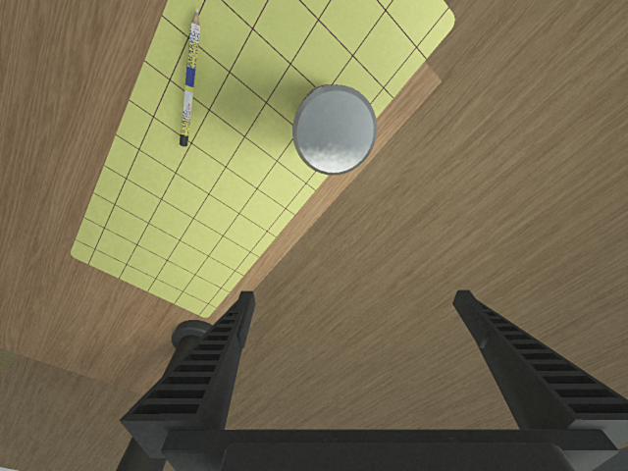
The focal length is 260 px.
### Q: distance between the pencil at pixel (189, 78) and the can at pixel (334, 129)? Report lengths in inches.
approximately 7.4 inches

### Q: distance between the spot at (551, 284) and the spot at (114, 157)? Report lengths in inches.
approximately 77.3 inches

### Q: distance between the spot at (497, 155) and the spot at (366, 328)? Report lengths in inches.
approximately 44.8 inches

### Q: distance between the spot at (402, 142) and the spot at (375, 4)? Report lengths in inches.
approximately 32.7 inches

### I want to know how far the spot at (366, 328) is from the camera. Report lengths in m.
approximately 1.589 meters

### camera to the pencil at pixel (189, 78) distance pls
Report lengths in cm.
approximately 28.3 centimeters

